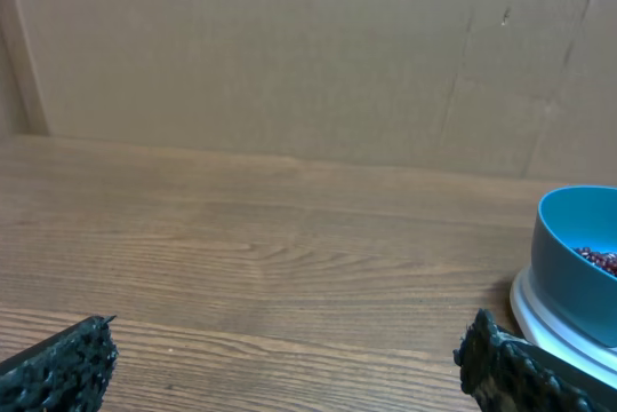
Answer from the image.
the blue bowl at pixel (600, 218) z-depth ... 33.6 centimeters
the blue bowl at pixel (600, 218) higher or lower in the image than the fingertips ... higher
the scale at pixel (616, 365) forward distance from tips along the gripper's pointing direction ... 10.9 centimeters
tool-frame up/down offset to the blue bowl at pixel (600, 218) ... down by 8.5 centimeters
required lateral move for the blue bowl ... right
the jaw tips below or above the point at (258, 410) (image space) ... above
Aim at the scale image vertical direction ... down
